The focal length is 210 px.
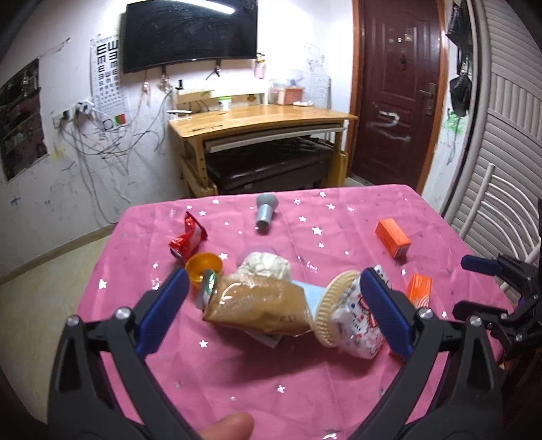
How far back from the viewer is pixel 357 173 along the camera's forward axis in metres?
2.043

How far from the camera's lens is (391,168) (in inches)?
65.36

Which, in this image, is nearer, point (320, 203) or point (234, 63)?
point (320, 203)

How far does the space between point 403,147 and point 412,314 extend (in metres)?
1.859

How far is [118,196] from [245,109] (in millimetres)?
1134

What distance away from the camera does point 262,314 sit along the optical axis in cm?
13.0

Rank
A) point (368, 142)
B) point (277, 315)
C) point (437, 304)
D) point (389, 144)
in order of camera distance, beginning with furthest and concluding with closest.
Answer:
point (368, 142), point (389, 144), point (437, 304), point (277, 315)

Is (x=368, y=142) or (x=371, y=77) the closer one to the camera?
(x=371, y=77)

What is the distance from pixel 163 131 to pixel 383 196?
1404mm

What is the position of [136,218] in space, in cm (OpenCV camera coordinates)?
(-23.1, 0.9, 29.4)

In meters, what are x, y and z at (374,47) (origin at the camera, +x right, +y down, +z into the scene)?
(0.891, -1.479, 1.256)

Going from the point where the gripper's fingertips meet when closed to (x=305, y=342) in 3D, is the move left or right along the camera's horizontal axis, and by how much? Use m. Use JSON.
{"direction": "right", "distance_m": 0.027}

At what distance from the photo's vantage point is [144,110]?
3.506 ft

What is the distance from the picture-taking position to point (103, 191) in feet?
3.758

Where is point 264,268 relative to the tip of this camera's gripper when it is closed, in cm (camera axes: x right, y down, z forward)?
(-0.8, 1.1, 4.0)

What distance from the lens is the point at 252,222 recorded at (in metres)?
0.295

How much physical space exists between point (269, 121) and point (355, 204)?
766 millimetres

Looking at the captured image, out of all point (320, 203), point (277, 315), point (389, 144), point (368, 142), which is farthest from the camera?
point (368, 142)

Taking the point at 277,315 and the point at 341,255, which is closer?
the point at 277,315

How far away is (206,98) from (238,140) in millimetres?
645

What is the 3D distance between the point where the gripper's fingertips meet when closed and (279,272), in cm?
4.8

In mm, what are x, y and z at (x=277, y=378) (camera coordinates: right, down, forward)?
(3, 132, 128)

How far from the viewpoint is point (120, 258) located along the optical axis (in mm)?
224

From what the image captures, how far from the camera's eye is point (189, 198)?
1535mm

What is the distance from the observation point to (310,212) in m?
0.315

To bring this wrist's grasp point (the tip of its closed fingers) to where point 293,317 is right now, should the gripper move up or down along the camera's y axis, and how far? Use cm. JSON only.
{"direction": "down", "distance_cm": 3.9}

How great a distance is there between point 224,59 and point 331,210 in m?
1.443
